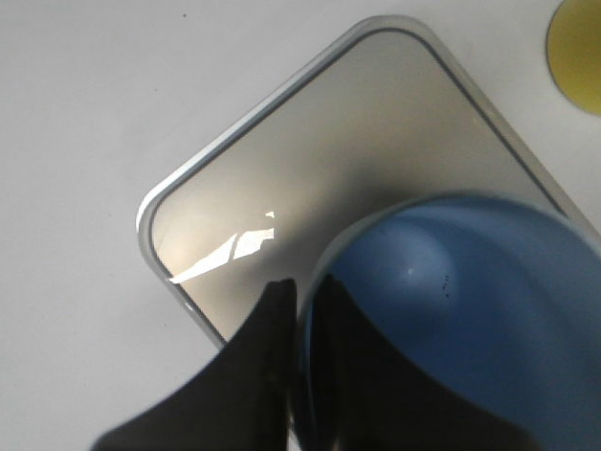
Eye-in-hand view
Between the spot at <266, 315> and the spot at <424, 347>, the greater distance from the camera belongs to the spot at <424, 347>.
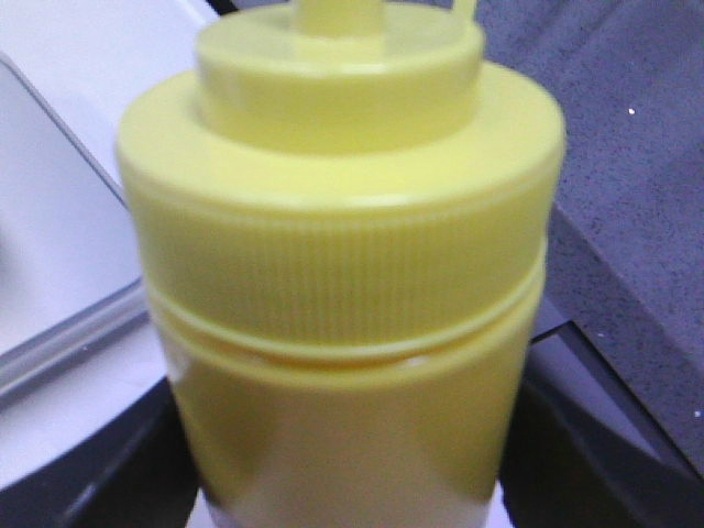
Between the spot at <673, 129> and the spot at <391, 278>, the greater distance from the camera belongs to the spot at <673, 129>.
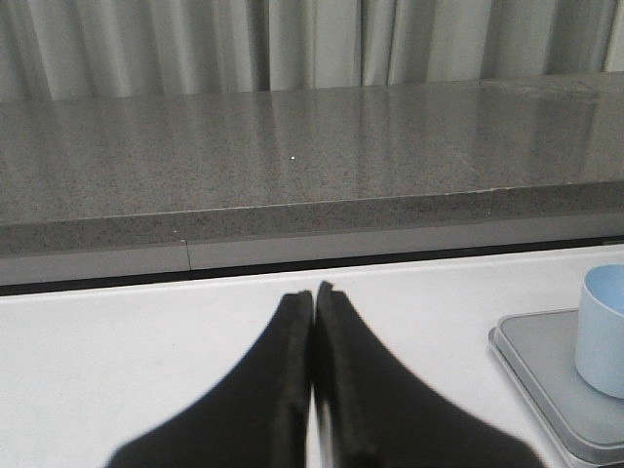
Between the spot at <439, 234> and the spot at <535, 86>, the greater distance from the camera belongs to the spot at <535, 86>.
